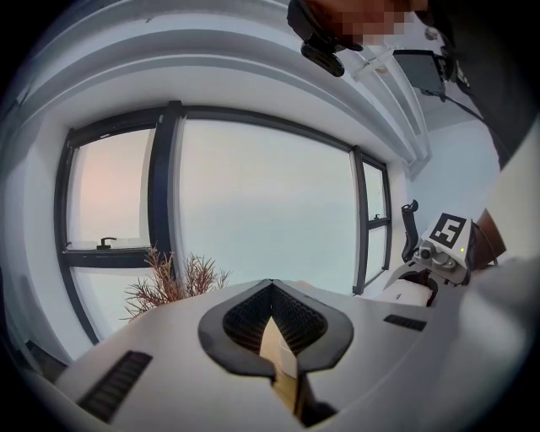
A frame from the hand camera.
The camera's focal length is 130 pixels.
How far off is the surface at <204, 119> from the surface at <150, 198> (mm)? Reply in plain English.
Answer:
The Euclidean distance from the surface at <150, 198> to the surface at <204, 119> measures 581 mm.
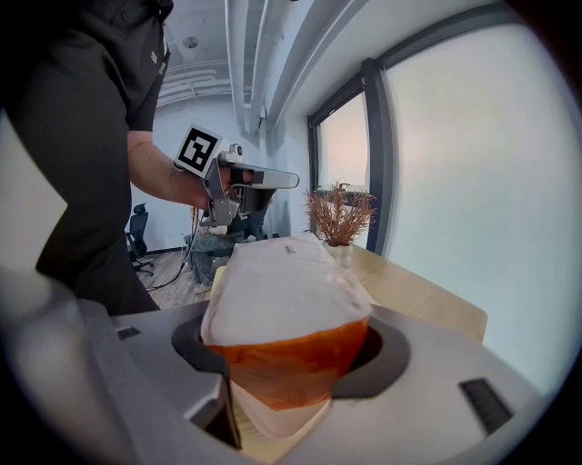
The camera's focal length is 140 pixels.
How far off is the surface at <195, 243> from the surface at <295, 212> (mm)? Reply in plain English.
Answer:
The Euclidean distance from the surface at <295, 212> to the surface at <195, 243> measures 1098 mm.
